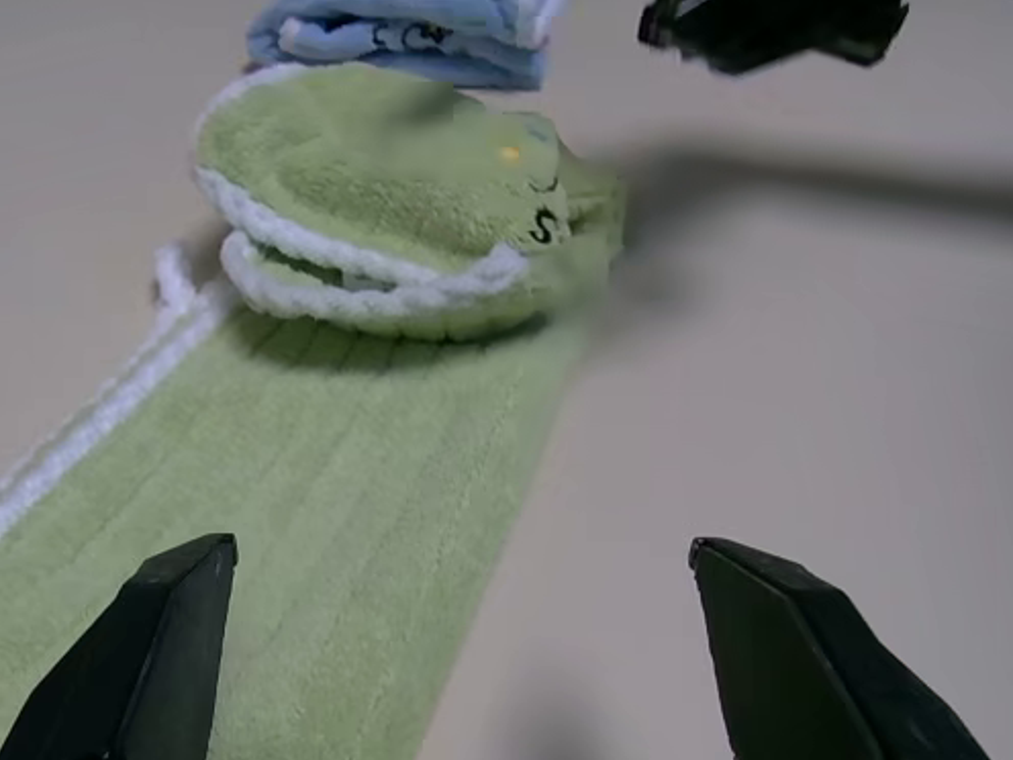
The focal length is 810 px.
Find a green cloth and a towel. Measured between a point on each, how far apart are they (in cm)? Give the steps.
Green cloth: pixel (362, 462), depth: about 22.0 cm
Towel: pixel (454, 33), depth: about 42.3 cm
Offset in the image plane: about 23.6 cm
Depth offset = 42.3 - 22.0 = 20.3 cm
Straight-line distance = sqrt(offset in the image plane^2 + depth offset^2) = sqrt(23.6^2 + 20.3^2) = 31.1 cm
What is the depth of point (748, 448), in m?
0.243
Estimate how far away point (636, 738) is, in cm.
17.7
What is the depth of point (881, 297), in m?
0.302
